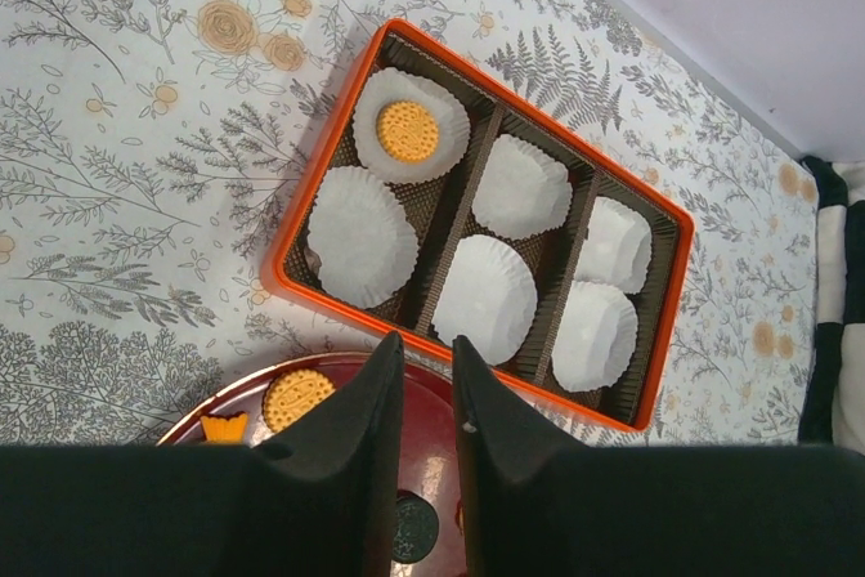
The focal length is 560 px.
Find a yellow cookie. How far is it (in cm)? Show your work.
Location: (406, 125)
Endpoints: (377, 132), (438, 132)
Size in pixels = 438 - 377 = 61 px
True size ~ 4.8 cm
Distance from the camera = focal length * true size / size in pixels = 560 * 4.8 / 61 = 44.1 cm
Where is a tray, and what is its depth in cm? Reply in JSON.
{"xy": [618, 406], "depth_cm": 46.7}
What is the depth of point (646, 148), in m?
0.559
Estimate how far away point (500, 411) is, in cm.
9.2
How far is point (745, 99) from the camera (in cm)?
64.6
